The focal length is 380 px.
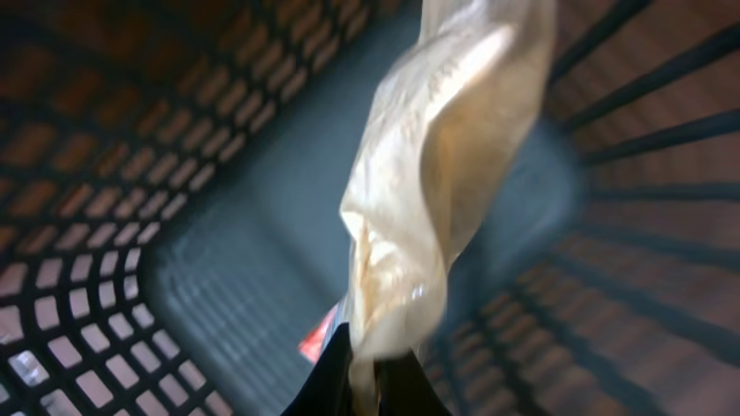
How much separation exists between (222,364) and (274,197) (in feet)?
0.520

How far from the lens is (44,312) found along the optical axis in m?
0.251

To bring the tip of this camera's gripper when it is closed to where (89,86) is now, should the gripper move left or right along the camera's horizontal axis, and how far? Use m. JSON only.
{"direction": "left", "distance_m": 0.124}

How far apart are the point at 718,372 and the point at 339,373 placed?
0.550 ft

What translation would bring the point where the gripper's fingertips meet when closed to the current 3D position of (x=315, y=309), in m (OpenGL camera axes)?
(-0.048, -0.053, -0.230)

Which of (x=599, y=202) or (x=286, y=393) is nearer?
(x=599, y=202)

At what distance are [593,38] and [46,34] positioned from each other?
10.20 inches

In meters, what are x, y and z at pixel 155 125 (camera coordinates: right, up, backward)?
(-0.123, 0.048, -0.213)

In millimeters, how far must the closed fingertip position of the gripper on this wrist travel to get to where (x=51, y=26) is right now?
160

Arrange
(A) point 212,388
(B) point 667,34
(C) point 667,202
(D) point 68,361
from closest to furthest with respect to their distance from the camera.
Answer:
(B) point 667,34
(C) point 667,202
(D) point 68,361
(A) point 212,388

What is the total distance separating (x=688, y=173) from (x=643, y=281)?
2.62 inches

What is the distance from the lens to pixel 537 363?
0.222 m

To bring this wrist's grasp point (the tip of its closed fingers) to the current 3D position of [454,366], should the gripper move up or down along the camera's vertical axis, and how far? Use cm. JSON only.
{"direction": "down", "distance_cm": 8.1}

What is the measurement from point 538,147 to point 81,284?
0.365 m

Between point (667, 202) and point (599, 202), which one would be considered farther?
point (599, 202)

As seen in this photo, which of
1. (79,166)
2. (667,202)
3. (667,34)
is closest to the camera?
(667,34)

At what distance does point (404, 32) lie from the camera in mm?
311

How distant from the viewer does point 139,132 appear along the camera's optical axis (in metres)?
0.208

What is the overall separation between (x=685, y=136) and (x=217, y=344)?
0.375 m

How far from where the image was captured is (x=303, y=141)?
325 mm

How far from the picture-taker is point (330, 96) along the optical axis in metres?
0.319

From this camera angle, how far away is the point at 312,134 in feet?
1.063

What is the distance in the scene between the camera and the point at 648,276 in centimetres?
20.6

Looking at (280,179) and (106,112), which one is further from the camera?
(280,179)

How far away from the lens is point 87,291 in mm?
279

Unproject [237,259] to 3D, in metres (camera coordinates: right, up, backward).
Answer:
(-0.119, -0.045, -0.333)

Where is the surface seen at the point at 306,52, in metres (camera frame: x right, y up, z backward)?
(-0.045, 0.109, -0.260)
